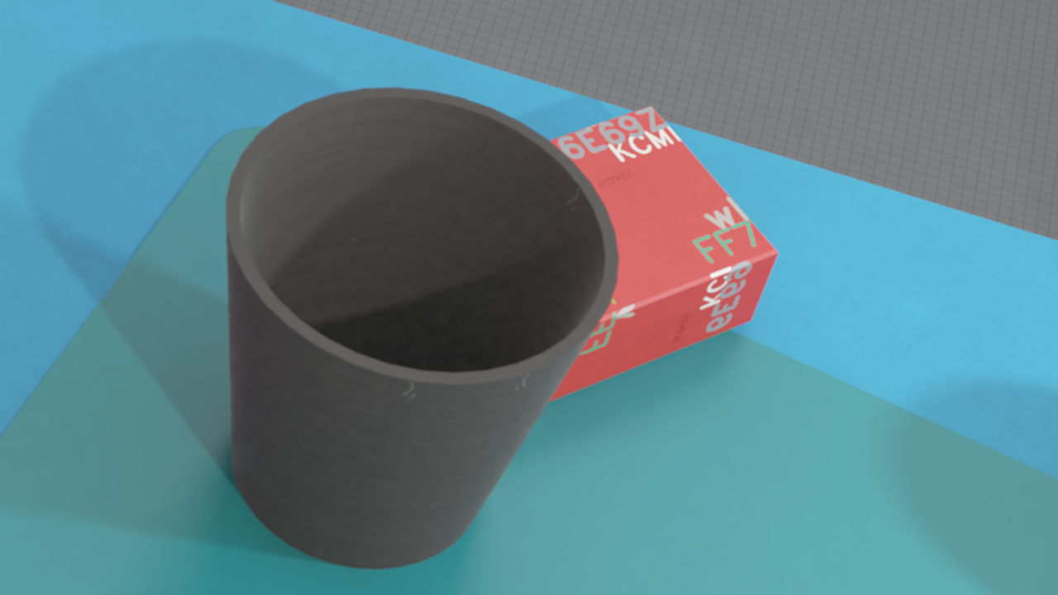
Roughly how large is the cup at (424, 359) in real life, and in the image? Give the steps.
Real size ≈ 10.3 cm
Endpoints: (418, 89), (430, 557)
Size in the image = √((430 − 418)² + (557 − 89)²) = 468 px
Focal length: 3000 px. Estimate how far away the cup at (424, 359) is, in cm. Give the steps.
Depth = focal length × real size ÷ size in the image = 3000 × 10.3 ÷ 468 = 66.0 cm
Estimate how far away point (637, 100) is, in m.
1.914
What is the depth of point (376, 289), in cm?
67.8
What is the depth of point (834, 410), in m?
0.720
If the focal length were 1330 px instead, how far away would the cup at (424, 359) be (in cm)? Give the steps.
Depth = focal length × real size ÷ size in the image = 1330 × 10.3 ÷ 468 = 29.3 cm
